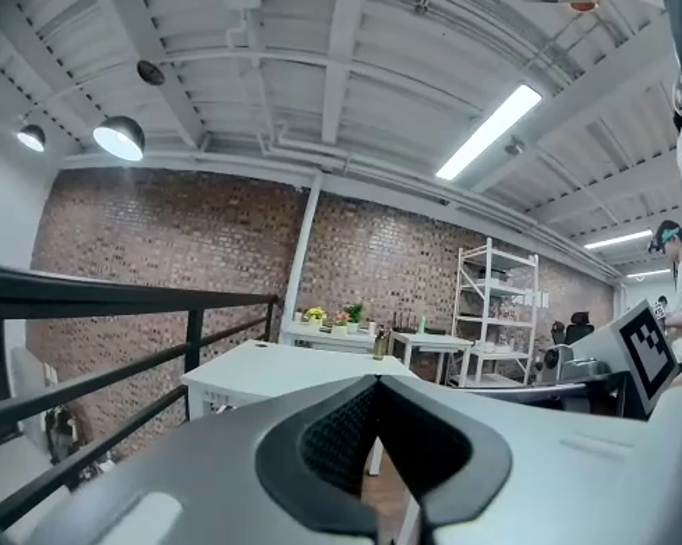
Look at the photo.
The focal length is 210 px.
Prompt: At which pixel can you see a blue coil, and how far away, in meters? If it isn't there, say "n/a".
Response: n/a

Prompt: Locate a brick wall with one point. If it isn't there, say "n/a".
Response: (177, 247)

